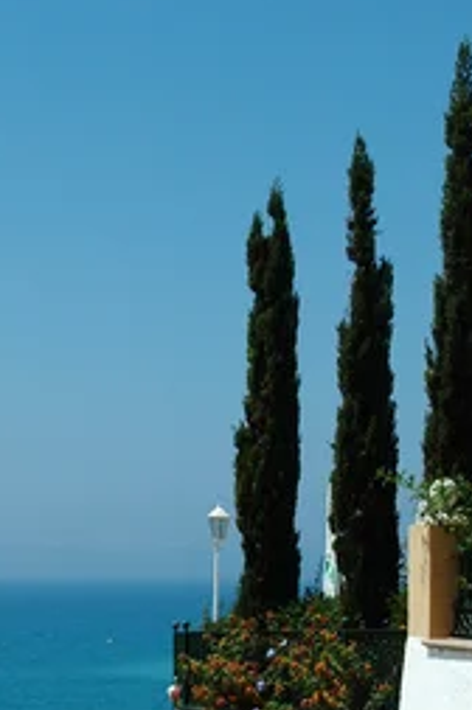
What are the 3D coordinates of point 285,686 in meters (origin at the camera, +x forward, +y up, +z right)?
(17.56, -3.06, 0.46)

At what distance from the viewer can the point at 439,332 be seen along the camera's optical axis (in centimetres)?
1935

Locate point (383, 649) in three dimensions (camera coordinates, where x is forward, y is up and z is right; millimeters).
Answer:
(15801, -2443, 1223)

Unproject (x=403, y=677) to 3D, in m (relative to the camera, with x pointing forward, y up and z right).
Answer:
(14.19, -2.40, 1.24)

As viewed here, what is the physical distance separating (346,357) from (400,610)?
5032 millimetres

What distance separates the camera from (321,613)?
19807mm

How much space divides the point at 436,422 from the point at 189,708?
398 cm

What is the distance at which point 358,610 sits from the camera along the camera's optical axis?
779 inches

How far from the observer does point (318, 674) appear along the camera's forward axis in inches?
650

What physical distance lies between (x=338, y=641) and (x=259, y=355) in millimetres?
6398

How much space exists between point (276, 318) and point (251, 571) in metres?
3.05

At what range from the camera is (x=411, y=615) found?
13.8 metres

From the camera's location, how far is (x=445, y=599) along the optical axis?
44.2 feet

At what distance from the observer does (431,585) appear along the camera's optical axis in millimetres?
13445

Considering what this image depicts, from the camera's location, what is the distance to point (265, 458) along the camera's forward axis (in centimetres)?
2249

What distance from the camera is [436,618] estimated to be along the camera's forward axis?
13.4m
